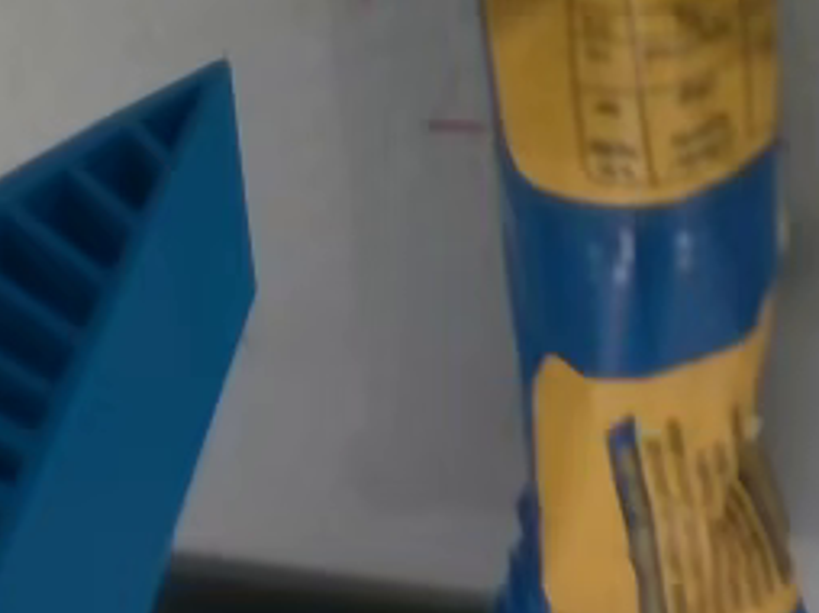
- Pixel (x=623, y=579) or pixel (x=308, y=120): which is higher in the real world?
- It's pixel (x=623, y=579).
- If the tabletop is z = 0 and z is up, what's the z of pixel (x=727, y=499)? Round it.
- Its height is 3cm.
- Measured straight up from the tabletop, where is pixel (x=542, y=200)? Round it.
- Its height is 3cm.
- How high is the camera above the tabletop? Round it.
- It's 22cm up.
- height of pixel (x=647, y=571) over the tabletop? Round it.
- It's 3cm up.
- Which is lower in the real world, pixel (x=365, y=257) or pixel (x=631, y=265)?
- Pixel (x=365, y=257) is lower.
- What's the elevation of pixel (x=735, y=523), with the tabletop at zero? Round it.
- It's 3cm up.
